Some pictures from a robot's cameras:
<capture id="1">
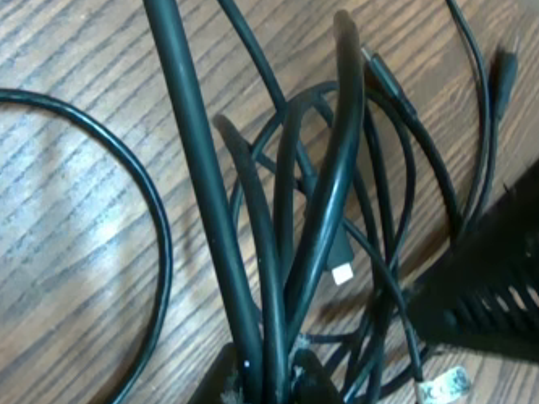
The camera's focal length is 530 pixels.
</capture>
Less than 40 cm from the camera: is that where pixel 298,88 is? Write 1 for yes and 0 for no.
1
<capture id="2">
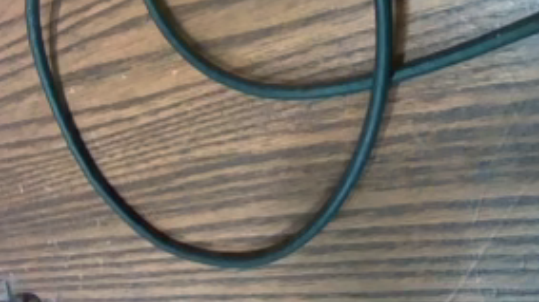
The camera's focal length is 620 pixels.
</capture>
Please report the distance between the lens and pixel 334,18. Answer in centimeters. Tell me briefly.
13.0 cm.
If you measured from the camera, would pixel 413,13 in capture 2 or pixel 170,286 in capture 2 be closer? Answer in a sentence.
It looks like pixel 413,13 in capture 2 is nearer.
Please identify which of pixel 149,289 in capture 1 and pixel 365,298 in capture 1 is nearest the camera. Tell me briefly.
Pixel 149,289 in capture 1, it seems.
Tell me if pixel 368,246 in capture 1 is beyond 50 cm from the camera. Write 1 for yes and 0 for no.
0
